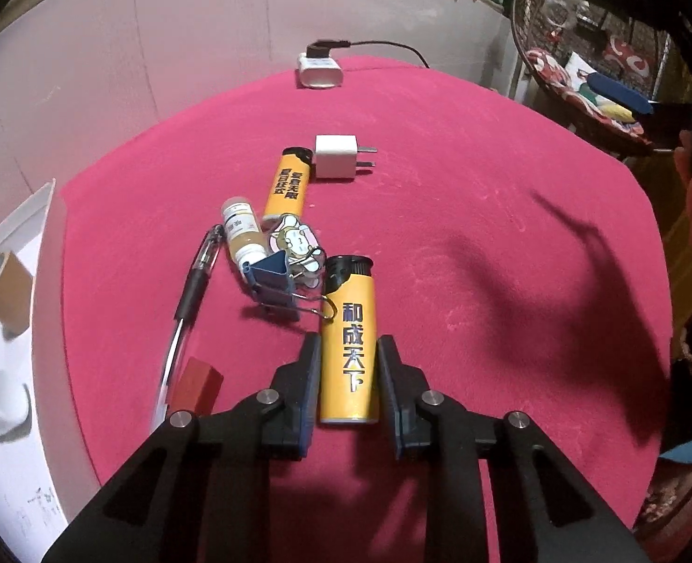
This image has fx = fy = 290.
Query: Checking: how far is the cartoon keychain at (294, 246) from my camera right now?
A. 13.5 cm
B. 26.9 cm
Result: A
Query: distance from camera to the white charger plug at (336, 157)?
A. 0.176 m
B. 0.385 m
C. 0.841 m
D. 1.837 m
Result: A
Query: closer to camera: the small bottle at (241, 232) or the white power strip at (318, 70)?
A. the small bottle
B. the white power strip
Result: A
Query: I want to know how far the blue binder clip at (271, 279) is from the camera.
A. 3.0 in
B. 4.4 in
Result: B
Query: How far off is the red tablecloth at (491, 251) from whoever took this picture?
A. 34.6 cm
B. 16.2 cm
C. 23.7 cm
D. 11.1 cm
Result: B
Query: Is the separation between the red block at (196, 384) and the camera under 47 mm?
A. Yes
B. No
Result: B
